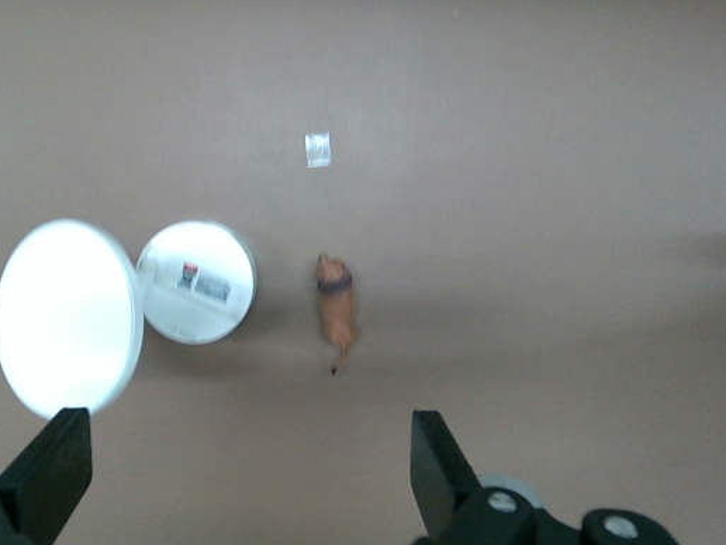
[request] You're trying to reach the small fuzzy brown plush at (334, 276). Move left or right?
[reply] Right.
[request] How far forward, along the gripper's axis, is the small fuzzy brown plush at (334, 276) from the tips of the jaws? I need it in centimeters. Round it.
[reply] 32 centimeters.
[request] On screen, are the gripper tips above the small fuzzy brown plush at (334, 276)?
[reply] No.
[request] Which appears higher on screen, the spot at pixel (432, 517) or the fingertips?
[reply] The fingertips.
